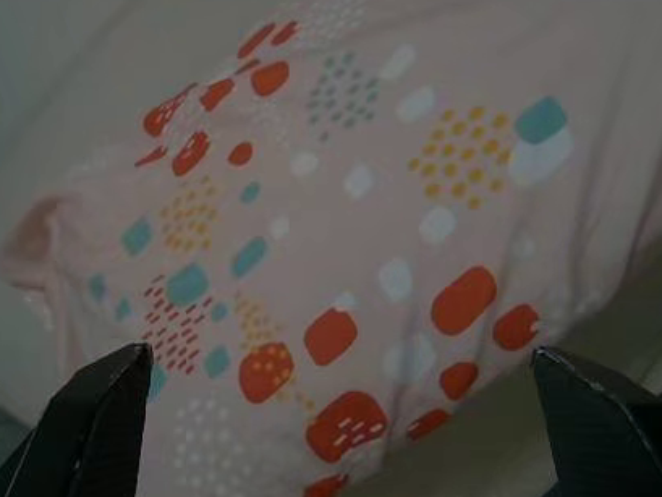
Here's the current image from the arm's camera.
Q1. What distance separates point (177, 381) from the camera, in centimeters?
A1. 41.5 cm.

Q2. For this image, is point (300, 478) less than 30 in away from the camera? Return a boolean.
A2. True

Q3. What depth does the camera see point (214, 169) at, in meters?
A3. 0.465 m.

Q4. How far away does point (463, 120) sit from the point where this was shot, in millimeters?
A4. 388 mm.

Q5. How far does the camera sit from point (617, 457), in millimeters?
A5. 89 mm.

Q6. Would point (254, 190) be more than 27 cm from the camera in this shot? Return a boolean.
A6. True

